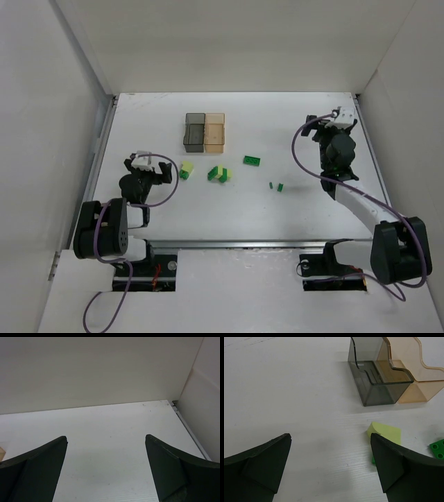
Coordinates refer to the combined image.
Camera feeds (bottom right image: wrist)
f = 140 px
Please say distance from gripper finger tip until the pale yellow-green lego brick at pixel (385, 433). About 10 cm.
